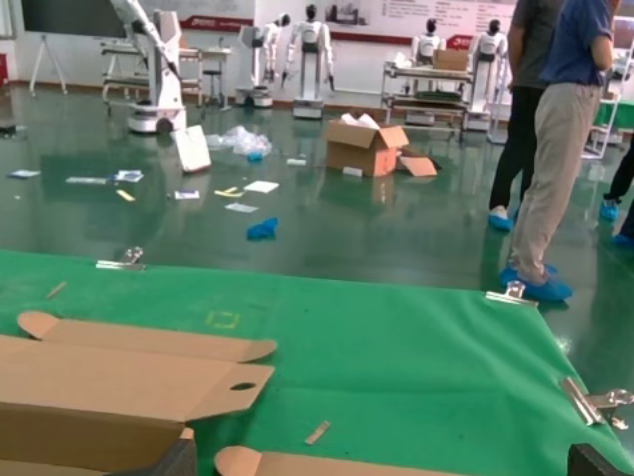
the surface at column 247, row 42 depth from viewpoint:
6.36 m
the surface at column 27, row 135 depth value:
5.02 m
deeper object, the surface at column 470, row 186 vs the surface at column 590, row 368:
The surface at column 470, row 186
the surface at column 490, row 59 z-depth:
6.07 m
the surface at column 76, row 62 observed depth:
6.49 m
